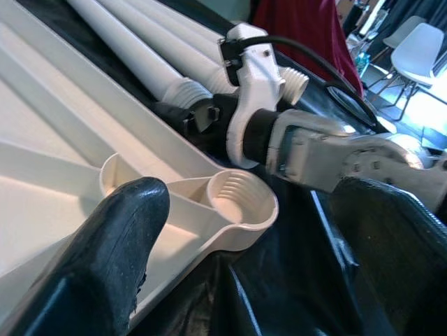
Q: Find which of pixel [205, 259] and pixel [177, 111] lies farther from the camera.
A: pixel [177, 111]
Q: Less than 400 millimeters from the camera: is that where pixel [328, 254] is?
A: yes
Q: Tell me the distance from the viewpoint to pixel [426, 300]. Give it in mm. Digits only.
A: 62
Q: Could you estimate how much farther pixel [139, 93] is from the camera than pixel [244, 262]? Give it in mm. Digits only.
A: 96
Q: What is the Euclidean distance between pixel [177, 111] and pixel [426, 300]? Give it in mm. Digits only.
A: 237
